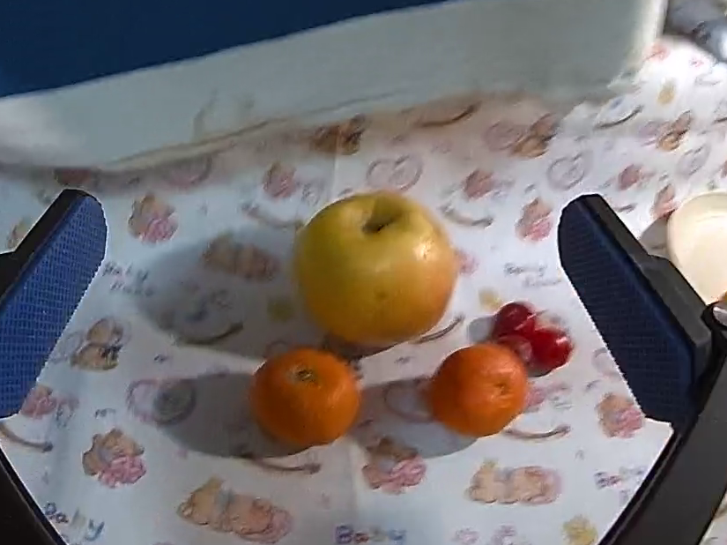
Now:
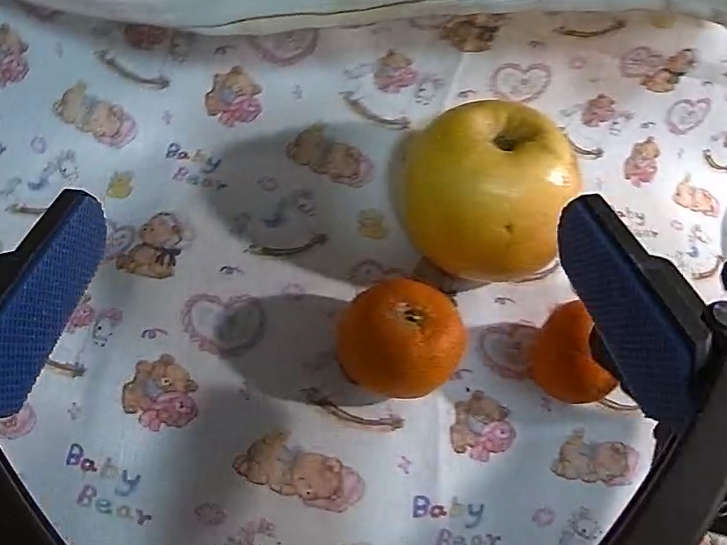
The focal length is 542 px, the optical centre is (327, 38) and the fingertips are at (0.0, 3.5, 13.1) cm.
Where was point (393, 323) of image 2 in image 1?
[290, 383]
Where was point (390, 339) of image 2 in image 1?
[291, 398]
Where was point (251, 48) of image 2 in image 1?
[159, 177]
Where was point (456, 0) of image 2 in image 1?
[290, 122]
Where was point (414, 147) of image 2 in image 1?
[299, 242]
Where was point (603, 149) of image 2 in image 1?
[491, 217]
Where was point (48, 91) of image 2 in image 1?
[0, 227]
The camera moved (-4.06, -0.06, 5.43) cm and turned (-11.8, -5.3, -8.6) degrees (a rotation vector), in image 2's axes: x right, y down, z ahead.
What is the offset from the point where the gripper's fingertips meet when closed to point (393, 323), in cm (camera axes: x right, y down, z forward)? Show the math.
Match in image 1: (290, 383)
Lens distortion: too large to triangulate
Depth by eye ≈ 17.9 cm
Right of the camera ≈ 2.4 cm
Down from the camera ≈ 10.5 cm
From the fingertips = (right, down, depth) - fingertips = (2.4, 10.5, 17.9) - (0.0, 3.5, 13.1) = (2.4, 7.0, 4.8) cm
Between the fingers? no
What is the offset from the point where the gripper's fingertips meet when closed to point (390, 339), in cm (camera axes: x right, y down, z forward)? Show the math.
Match in image 1: (291, 398)
Lens distortion: too large to triangulate
Depth by eye ≈ 17.5 cm
Right of the camera ≈ 2.3 cm
Down from the camera ≈ 11.0 cm
From the fingertips = (right, down, depth) - fingertips = (2.3, 11.0, 17.5) - (0.0, 3.5, 13.1) = (2.3, 7.5, 4.4) cm
Between the fingers? no
